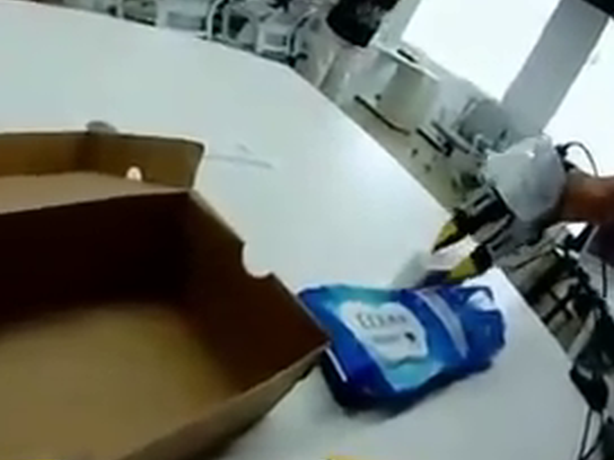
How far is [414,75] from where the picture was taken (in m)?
4.599

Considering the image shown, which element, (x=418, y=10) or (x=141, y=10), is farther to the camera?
(x=418, y=10)

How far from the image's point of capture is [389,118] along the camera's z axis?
475.7cm

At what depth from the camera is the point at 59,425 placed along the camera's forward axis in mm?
234

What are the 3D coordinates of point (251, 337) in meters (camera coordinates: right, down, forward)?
(-0.037, 0.073, 0.321)

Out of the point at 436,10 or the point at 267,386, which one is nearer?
the point at 267,386

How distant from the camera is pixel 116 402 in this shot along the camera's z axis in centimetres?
26.9

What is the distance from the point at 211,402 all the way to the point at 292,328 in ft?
0.260

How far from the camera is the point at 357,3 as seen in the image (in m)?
3.517

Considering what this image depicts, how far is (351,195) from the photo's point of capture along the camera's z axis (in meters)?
0.750

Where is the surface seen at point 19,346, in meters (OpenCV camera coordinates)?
(-0.181, 0.074, 0.258)

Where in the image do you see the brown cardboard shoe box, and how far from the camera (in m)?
(14, 330), 0.264 m

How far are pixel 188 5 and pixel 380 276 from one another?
2.411 m

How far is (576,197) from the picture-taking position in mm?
446

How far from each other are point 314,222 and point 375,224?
0.439ft

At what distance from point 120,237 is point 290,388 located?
0.512ft

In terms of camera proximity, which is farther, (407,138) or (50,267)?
(407,138)

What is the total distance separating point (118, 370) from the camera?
0.288m
